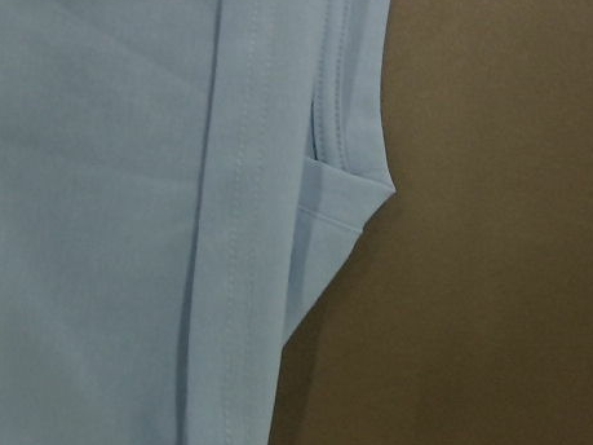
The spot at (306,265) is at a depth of 20.4 cm.
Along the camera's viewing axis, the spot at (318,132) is 20.9 cm out.
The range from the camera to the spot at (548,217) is 21.8 cm.
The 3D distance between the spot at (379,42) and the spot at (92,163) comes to 10.9 cm.
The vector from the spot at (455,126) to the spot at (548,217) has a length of 4.7 cm.
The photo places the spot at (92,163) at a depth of 19.8 cm.
